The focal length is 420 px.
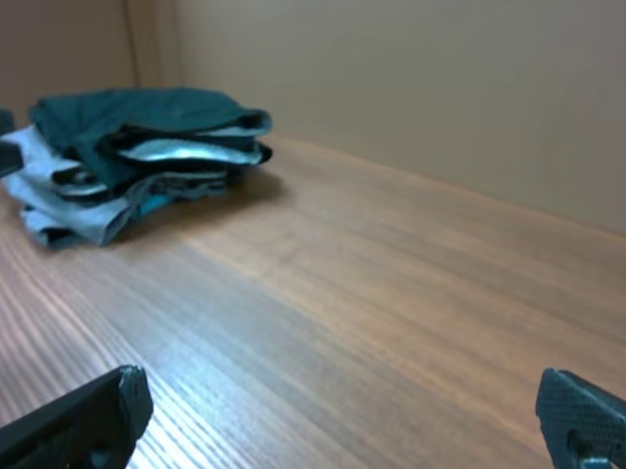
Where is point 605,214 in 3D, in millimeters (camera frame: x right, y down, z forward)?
(384, -26, 524)

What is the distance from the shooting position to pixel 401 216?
1.829 ft

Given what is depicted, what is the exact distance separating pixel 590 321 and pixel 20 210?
671 millimetres

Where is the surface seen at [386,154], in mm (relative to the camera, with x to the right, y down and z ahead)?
(128, -138, 721)

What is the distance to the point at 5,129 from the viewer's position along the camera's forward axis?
12.77 inches

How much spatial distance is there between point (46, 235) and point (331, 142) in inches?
19.09

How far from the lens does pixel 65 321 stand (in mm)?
383

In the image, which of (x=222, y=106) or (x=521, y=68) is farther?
(x=222, y=106)

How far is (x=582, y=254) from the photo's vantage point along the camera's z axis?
0.475 meters

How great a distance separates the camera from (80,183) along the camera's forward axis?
1.629 feet

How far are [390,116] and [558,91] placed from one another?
0.255 m

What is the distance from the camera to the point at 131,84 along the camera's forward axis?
3.082 feet

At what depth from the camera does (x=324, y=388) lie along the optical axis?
31.5cm

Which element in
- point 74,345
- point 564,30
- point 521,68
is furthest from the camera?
point 521,68

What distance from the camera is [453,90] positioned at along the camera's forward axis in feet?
1.966

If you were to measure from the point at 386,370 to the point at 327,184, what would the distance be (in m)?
0.375

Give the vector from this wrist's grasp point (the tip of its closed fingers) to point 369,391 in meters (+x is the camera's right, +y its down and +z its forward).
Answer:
(0.036, 0.083, 0.218)

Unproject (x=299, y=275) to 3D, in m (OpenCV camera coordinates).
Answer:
(-0.013, 0.043, 0.441)

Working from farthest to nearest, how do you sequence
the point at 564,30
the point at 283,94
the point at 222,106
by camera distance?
the point at 283,94, the point at 222,106, the point at 564,30

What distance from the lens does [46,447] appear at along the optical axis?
6.7 cm

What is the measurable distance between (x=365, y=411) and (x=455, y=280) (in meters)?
0.192

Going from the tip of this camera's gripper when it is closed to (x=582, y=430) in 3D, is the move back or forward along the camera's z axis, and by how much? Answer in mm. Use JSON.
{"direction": "back", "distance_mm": 19}

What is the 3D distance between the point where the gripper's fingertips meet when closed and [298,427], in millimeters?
216

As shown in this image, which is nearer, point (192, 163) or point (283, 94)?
point (192, 163)

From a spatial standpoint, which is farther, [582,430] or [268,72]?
[268,72]

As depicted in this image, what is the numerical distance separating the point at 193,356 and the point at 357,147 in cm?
51.4

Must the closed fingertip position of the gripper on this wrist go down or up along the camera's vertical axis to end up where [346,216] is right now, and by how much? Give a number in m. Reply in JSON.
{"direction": "up", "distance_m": 0.058}
